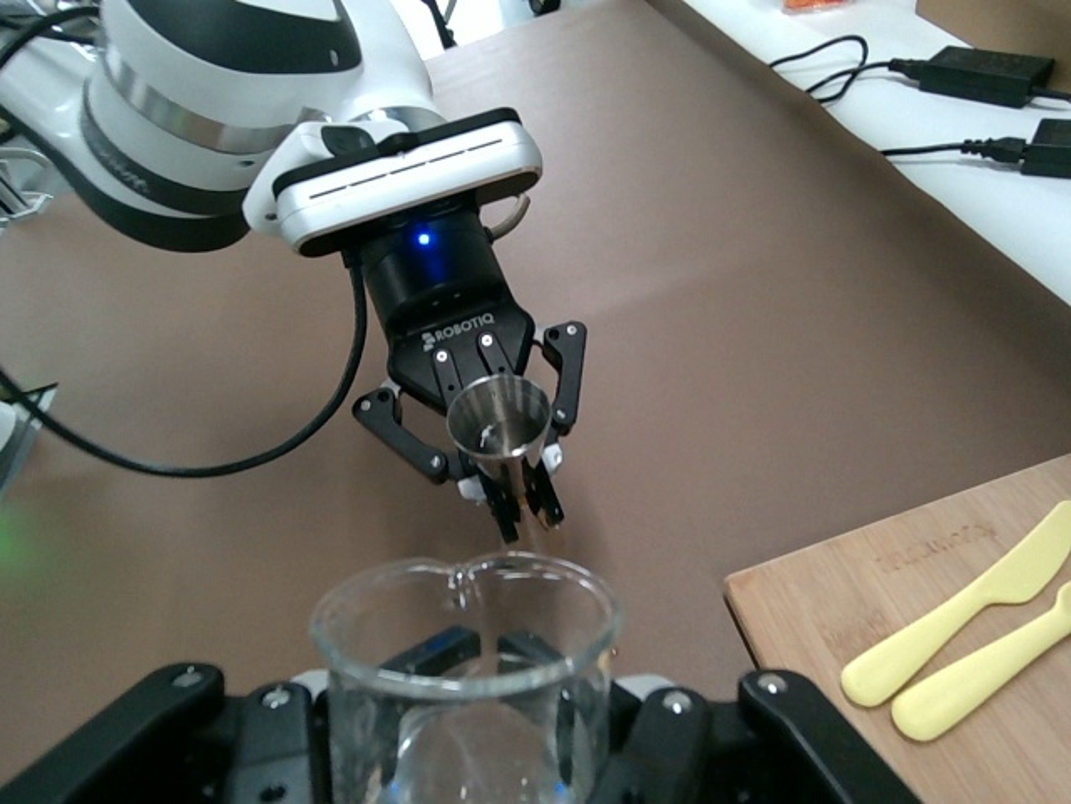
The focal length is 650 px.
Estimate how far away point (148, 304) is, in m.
0.807
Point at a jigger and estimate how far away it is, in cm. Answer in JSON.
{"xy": [499, 417], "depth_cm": 28.7}
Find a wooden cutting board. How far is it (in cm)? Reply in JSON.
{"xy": [812, 607], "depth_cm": 36.1}
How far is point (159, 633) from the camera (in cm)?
48.3
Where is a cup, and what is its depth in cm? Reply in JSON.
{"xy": [447, 702], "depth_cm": 9.2}
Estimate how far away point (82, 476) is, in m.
0.621
